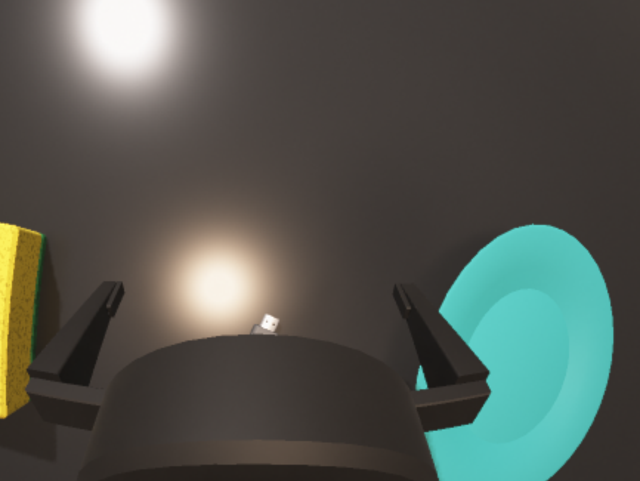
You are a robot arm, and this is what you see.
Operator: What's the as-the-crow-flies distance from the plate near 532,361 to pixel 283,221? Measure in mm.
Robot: Around 198 mm.
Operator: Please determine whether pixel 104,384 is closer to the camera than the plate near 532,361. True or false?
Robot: true
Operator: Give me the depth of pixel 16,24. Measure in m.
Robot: Maybe 0.171 m.
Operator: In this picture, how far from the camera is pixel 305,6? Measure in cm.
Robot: About 22.4 cm.
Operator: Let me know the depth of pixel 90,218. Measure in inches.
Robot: Estimated at 7.1 in.
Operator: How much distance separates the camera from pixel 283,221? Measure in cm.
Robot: Approximately 20.8 cm.
